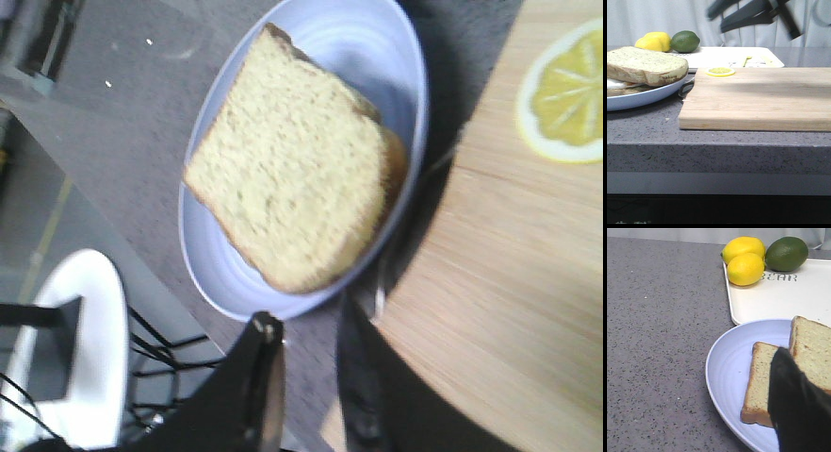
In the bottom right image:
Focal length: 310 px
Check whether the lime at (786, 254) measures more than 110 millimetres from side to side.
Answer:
Nope
